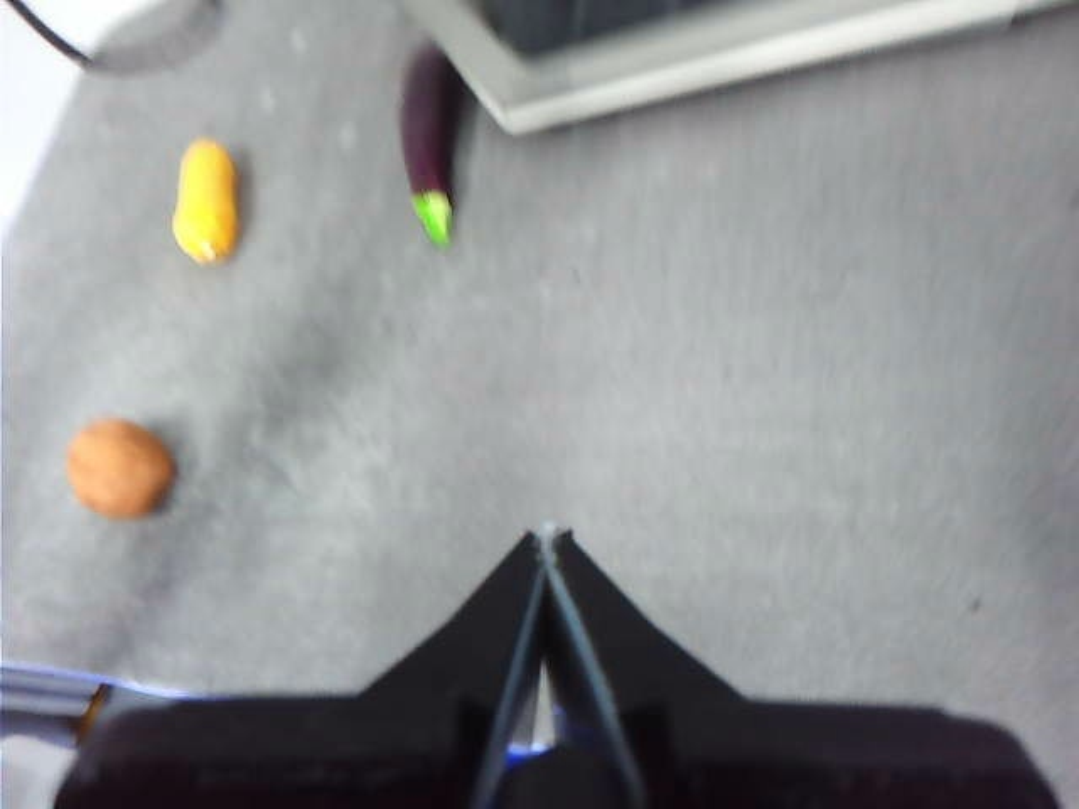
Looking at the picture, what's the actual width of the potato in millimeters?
about 74 millimetres

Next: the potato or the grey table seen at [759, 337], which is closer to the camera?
the grey table

